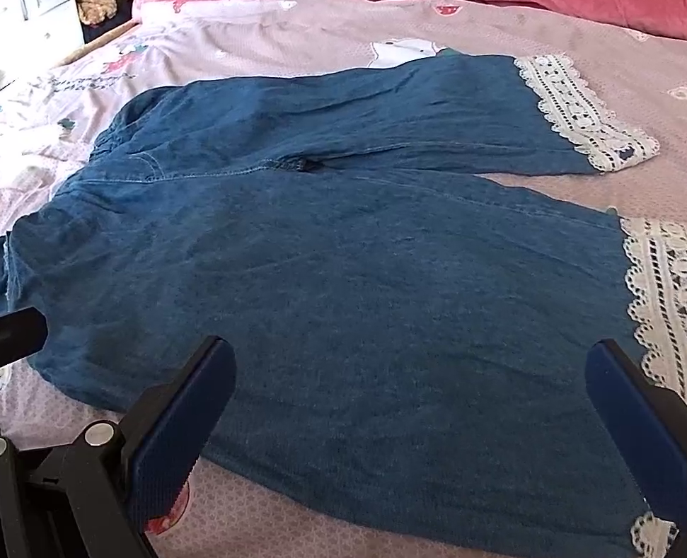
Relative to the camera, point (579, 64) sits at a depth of 39.8 cm.
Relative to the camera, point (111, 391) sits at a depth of 18.9 cm.
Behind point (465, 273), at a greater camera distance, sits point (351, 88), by 17.8 cm.
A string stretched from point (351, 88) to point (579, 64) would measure 26.8 cm.
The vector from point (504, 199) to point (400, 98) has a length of 17.1 cm.
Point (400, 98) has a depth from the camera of 36.5 cm.
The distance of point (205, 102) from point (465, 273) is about 29.3 cm.
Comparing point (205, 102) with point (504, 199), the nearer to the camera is point (504, 199).
